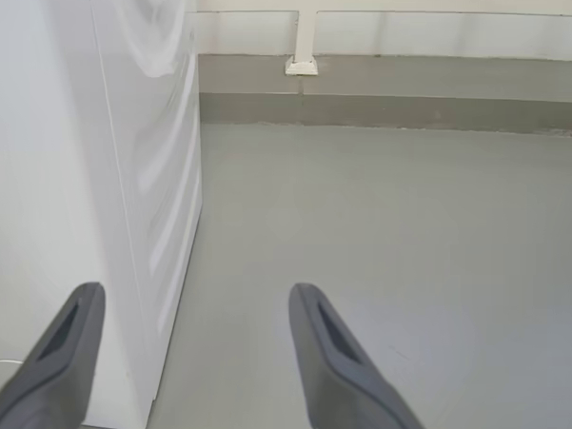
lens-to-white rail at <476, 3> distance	1.00 m
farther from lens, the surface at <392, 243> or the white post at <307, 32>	The white post at <307, 32>
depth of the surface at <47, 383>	0.07 m
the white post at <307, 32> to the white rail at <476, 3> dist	0.31 m
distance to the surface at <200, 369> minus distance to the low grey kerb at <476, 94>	-0.51 m
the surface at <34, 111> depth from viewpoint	0.23 m
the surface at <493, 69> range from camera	1.14 m
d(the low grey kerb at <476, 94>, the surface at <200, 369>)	0.80 m
